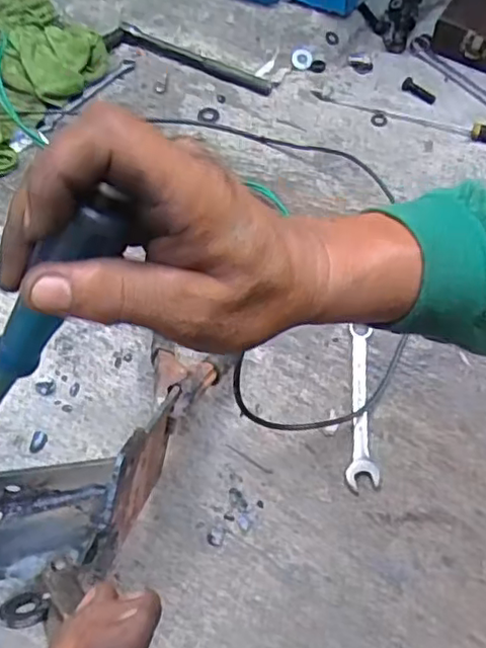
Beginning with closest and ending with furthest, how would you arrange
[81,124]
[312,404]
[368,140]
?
[81,124], [312,404], [368,140]

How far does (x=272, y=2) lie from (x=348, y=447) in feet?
2.074

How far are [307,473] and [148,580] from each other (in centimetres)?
15.2

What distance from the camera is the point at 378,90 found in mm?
808

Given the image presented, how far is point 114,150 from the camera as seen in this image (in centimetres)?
19.4

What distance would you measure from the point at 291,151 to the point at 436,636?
50.9 cm

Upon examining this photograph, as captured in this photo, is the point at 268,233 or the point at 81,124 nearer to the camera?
the point at 81,124

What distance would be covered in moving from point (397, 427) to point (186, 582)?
21.9cm

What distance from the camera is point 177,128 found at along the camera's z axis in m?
0.781

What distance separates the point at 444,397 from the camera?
593 millimetres

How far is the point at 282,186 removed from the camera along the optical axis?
73.2cm

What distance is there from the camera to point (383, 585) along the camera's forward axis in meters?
0.510

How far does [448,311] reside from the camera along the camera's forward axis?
0.303 metres

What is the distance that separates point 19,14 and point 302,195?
0.459 meters

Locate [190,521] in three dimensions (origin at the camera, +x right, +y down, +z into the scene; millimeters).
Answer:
(-42, 158, 529)

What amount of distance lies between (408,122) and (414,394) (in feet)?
1.217

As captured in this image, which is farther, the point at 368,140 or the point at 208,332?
the point at 368,140

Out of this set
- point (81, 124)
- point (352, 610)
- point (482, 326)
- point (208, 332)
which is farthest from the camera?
point (352, 610)

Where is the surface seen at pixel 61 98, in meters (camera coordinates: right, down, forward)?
(-0.226, -0.280, 0.775)

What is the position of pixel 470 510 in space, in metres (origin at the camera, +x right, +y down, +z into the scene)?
(0.184, 0.151, 0.541)

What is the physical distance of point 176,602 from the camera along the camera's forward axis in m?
0.501

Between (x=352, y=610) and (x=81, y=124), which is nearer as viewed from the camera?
(x=81, y=124)

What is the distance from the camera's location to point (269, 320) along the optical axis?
253mm
